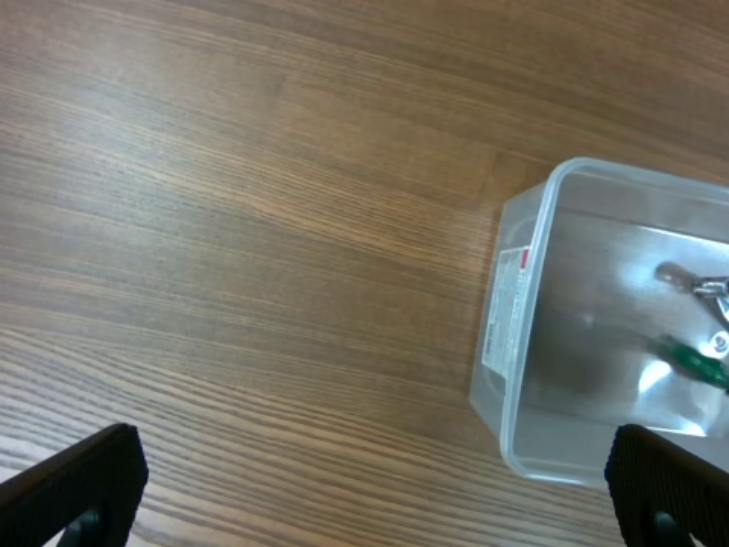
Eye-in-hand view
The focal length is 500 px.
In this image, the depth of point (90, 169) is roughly 34.3 centimeters.
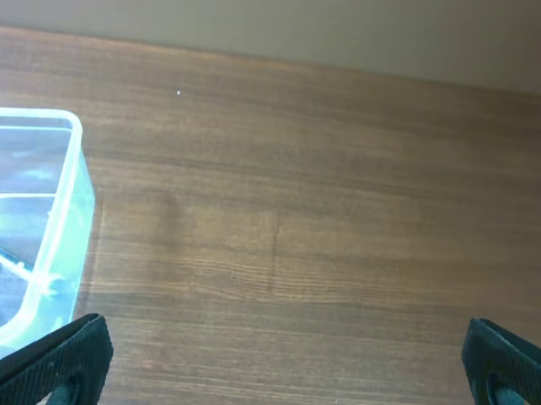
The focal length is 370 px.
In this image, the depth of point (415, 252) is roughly 38.3 centimeters.
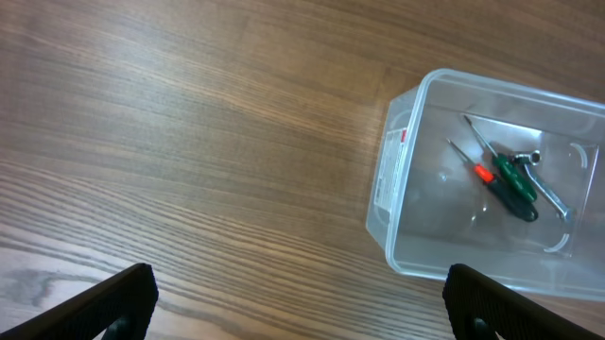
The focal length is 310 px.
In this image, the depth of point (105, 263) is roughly 33.8 centimeters.
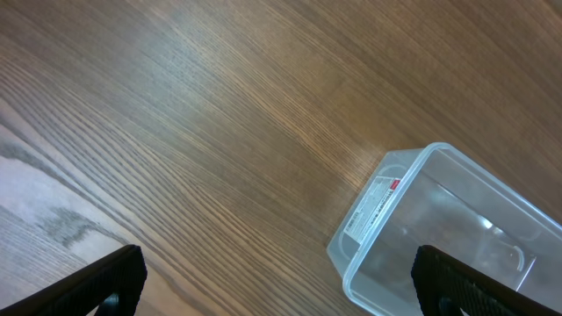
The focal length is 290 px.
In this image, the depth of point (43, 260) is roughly 32.7 centimeters.
